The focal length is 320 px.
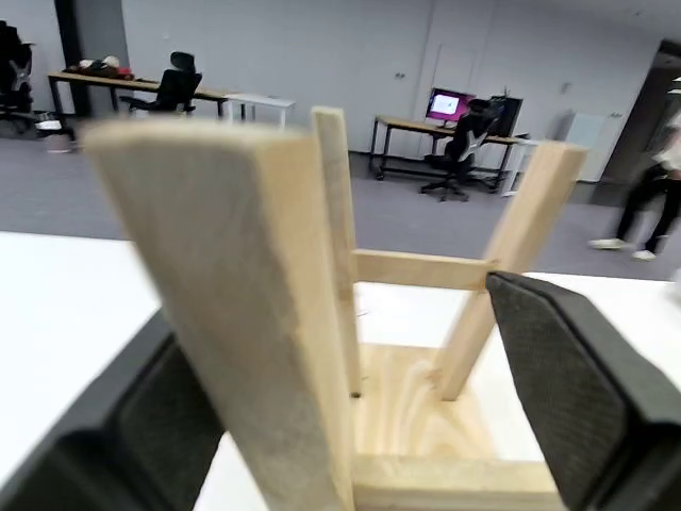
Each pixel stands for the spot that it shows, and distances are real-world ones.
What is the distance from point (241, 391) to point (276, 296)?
2.3cm

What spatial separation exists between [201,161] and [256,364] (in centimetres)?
3.2

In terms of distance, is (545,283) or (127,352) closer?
(127,352)

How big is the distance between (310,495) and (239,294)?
5.8 centimetres

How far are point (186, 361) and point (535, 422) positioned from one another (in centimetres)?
7.5

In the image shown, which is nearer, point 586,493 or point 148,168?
point 148,168

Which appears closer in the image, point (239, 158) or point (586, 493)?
point (239, 158)

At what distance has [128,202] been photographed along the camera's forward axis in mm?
38

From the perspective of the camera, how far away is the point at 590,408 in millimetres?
56

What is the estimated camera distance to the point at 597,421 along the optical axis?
5.5 cm

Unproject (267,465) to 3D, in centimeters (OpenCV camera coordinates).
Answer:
(-1.9, 4.1, 6.9)

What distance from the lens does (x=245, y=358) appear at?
5.1 centimetres

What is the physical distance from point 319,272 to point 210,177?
0.083 ft

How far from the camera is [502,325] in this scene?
0.09m

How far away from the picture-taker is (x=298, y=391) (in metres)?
0.06

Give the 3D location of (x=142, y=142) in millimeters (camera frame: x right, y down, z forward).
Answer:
(-23, -14, 35)

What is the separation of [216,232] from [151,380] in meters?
0.03

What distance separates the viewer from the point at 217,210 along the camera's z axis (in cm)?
3.8

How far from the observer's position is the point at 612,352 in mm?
56

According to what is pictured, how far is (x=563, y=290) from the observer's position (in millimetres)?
72

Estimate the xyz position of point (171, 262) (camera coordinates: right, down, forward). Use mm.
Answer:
(-24, -1, 42)
